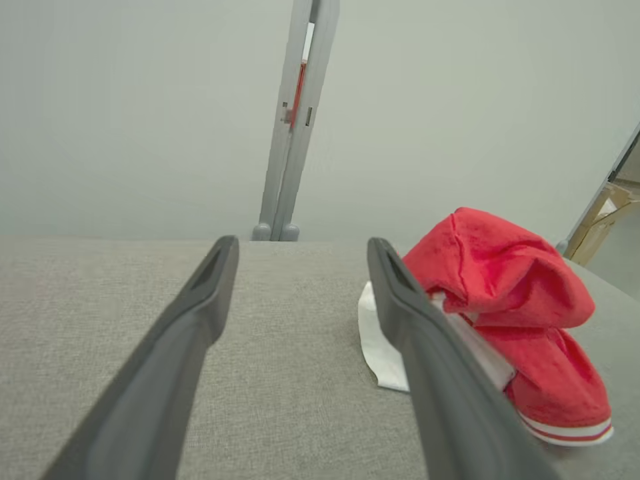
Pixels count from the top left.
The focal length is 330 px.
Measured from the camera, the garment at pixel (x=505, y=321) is 0.25 m away.
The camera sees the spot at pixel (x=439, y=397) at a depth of 0.06 m.
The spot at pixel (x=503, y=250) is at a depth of 0.24 m.
